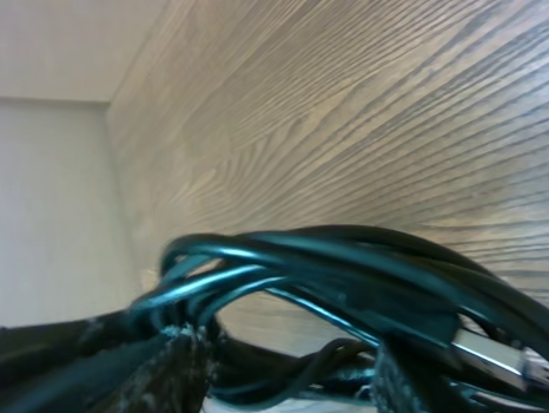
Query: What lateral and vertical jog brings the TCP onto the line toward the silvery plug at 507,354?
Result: right by 2.1 in / down by 0.1 in
